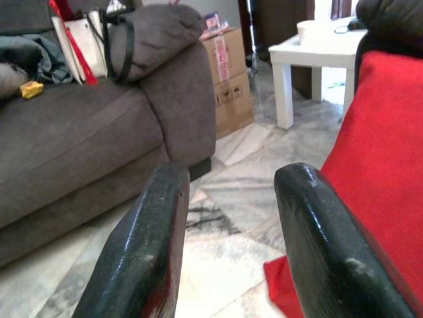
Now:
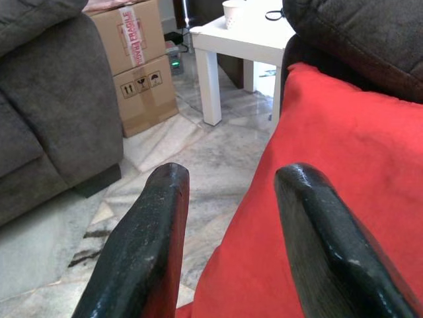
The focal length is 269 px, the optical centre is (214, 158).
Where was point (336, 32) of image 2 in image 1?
[400, 23]
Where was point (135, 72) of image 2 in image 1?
[222, 86]
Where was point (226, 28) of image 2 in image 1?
[300, 44]
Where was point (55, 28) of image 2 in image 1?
[182, 50]
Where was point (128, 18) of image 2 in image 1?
[219, 44]
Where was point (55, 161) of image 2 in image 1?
[169, 150]
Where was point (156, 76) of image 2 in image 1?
[238, 89]
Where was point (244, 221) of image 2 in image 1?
[333, 164]
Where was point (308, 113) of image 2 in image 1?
[381, 79]
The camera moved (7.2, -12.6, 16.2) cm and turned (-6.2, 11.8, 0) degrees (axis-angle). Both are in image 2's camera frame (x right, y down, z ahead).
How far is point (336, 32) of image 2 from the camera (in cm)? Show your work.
Match in image 1: (400, 23)
Lens distortion: small
Without the rotation = (400, 23) rotated by (6.2, -11.8, 0) degrees = (335, 2)
Disparity in y = 2 − 32 = -30 px
Pixels from centre = 2 − 158 = -156 px
Depth = (focal length × move down − pixels from centre × move ahead) / disparity = (269 × (-12.6) − (-156) × 16.2) / (-30) = (-3389.4 − (-2527.2)) / (-30) = -862.2 / (-30) = 28.7 cm
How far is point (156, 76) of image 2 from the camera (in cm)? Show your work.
Match in image 1: (238, 89)
Lens distortion: small
Without the rotation = (238, 89) rotated by (6.2, -11.8, 0) degrees = (182, 57)
Disparity in x = 182 − 156 = 26 px
Pixels from centre = 182 − 214 = -32 px
Depth = (focal length × move right − pixels from centre × move ahead) / disparity = (269 × 7.2 − (-32) × 16.2) / 26 = (1936.8 − (-518.4)) / 26 = 2455.2 / 26 = 94.4 cm
